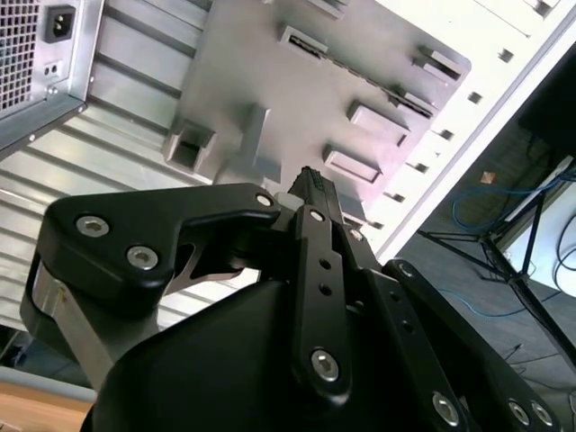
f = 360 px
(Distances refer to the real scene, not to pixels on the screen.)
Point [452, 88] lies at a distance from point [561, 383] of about 246.8 cm.
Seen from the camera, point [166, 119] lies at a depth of 33.6 cm.
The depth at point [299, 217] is 11.9 cm.
